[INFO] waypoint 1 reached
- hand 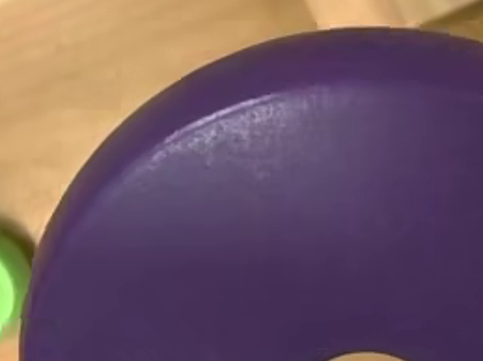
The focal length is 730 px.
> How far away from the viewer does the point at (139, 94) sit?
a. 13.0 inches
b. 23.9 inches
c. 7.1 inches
a
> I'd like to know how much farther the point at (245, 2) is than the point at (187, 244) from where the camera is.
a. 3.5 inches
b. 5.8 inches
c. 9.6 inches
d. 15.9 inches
c
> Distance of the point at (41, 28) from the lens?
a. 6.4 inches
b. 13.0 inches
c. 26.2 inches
b
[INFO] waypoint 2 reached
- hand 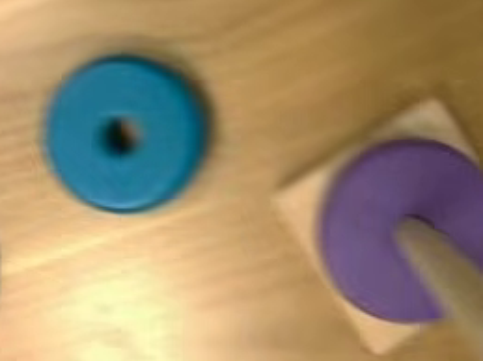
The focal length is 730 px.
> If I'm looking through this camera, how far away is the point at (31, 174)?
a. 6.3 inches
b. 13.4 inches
b
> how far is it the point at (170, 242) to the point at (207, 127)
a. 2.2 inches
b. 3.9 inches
a
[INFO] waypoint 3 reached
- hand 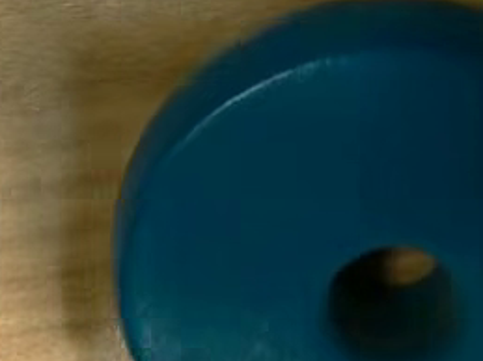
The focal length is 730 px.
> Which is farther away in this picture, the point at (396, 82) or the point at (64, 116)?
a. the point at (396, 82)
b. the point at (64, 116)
b
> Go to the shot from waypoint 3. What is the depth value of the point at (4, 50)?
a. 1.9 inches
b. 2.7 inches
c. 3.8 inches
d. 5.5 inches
c
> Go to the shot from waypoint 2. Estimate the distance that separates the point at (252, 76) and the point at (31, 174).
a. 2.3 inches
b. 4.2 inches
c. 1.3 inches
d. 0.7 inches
b
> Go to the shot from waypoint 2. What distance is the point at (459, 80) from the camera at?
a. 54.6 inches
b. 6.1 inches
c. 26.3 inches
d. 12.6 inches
d
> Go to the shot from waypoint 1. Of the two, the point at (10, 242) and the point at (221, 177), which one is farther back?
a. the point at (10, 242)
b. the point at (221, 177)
a
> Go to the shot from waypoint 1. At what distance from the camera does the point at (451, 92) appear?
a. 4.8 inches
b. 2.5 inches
b
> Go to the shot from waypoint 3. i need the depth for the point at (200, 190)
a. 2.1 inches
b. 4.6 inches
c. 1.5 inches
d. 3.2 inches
d
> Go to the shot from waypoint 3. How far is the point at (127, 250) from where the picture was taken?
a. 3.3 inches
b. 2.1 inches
a
